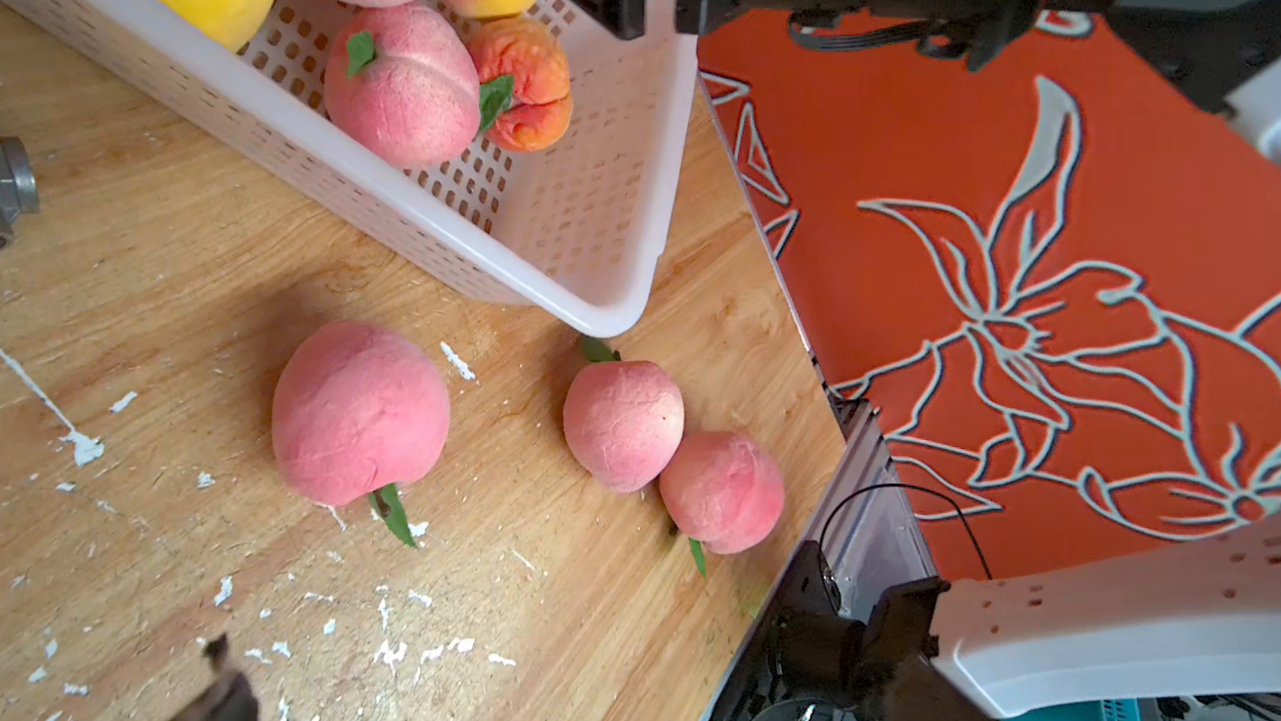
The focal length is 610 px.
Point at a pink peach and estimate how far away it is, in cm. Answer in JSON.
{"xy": [722, 490], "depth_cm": 39.2}
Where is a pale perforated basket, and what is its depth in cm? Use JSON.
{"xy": [541, 227], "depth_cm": 36.6}
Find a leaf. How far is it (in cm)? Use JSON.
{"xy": [386, 497], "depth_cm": 26.7}
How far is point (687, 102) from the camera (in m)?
0.360
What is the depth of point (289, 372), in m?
0.252
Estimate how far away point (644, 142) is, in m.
0.349
